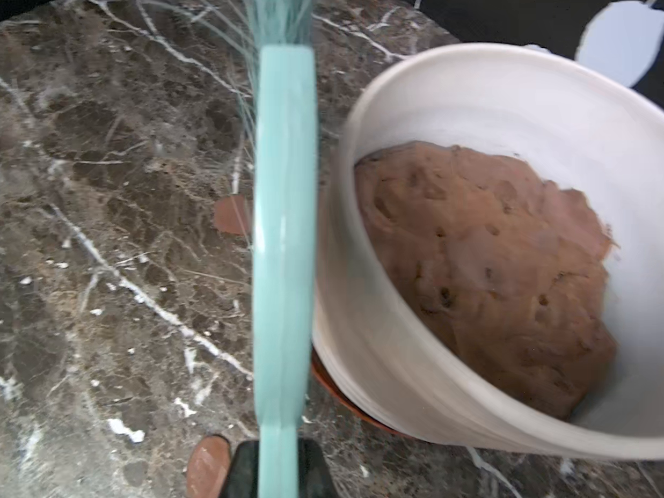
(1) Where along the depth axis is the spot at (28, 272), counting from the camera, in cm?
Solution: The spot at (28, 272) appears at a camera distance of 27.6 centimeters.
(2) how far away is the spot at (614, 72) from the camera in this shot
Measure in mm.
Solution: Relative to the camera, the spot at (614, 72) sits at a depth of 472 millimeters.
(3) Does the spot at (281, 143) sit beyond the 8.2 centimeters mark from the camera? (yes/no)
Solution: No.
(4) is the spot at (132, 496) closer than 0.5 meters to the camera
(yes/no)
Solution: Yes.
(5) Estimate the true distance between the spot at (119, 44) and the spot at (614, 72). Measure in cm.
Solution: The spot at (119, 44) and the spot at (614, 72) are 58.3 centimeters apart.
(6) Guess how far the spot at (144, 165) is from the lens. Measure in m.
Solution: The camera is separated from the spot at (144, 165) by 0.344 meters.
